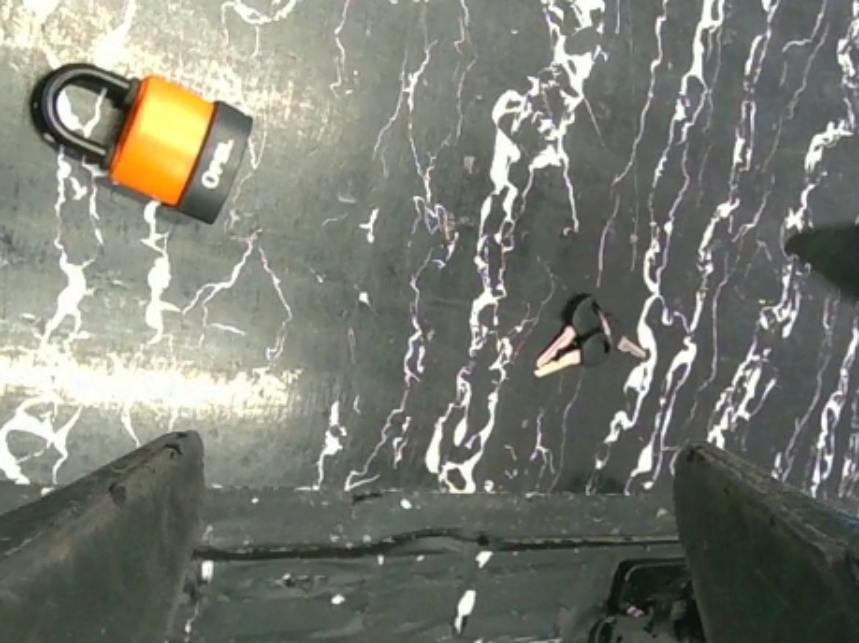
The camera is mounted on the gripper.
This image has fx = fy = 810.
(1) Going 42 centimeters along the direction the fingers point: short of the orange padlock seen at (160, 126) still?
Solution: No
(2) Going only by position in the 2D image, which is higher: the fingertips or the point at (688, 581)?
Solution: The fingertips
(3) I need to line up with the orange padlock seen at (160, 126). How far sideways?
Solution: Left by 10.4 centimeters
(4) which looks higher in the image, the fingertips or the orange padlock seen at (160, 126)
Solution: The orange padlock seen at (160, 126)
